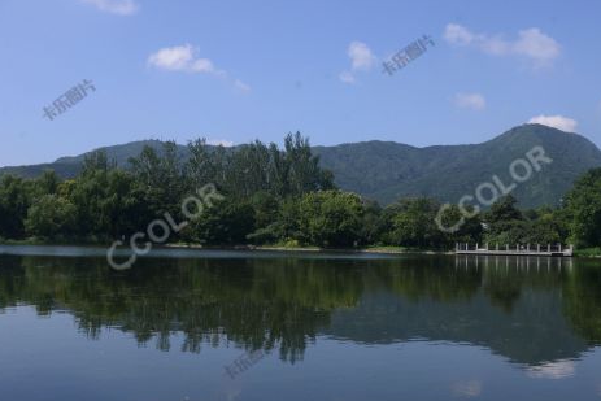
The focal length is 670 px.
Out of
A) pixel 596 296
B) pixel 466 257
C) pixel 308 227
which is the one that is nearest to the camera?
pixel 596 296

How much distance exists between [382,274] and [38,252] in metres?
32.2

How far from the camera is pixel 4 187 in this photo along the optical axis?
82.8 metres

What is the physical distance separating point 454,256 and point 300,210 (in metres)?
20.4

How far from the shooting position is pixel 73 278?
103ft

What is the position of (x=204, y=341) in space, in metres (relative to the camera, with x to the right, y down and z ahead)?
(-2.18, 3.25, 15.63)

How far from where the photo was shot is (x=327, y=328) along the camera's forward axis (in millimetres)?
17622

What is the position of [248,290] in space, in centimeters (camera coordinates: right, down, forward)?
(-203, 358, 2702)

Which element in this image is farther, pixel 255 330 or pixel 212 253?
pixel 212 253

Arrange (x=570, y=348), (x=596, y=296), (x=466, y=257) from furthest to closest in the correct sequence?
1. (x=466, y=257)
2. (x=596, y=296)
3. (x=570, y=348)

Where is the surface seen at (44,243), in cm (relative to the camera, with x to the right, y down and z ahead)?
(-2816, 478, 7744)

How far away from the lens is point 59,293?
25162 millimetres

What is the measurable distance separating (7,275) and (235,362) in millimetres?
22712

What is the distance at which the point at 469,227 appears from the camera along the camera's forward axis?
7777 cm

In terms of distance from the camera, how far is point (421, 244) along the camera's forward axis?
77.9m

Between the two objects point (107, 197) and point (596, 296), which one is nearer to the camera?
point (596, 296)

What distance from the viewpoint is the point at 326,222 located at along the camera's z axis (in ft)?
252

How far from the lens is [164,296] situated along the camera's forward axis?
24195mm

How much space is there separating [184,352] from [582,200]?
62887mm

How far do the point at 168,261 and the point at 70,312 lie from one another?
25.6 meters

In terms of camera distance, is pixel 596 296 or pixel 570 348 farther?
pixel 596 296

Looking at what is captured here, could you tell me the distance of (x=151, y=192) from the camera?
82081 millimetres

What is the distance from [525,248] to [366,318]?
5879cm
